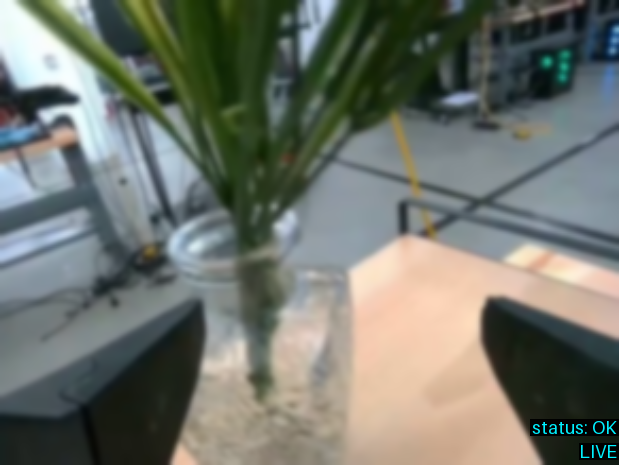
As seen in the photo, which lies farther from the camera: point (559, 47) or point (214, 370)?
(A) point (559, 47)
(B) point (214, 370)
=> A
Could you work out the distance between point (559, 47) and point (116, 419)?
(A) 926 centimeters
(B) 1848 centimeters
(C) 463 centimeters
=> C
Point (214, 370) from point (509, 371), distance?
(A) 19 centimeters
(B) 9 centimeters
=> B
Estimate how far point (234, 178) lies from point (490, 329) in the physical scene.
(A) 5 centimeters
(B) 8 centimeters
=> B
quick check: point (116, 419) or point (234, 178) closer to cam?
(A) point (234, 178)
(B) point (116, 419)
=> B
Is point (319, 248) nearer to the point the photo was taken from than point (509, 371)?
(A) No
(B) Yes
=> A
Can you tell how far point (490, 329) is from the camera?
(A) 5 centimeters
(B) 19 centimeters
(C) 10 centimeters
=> C
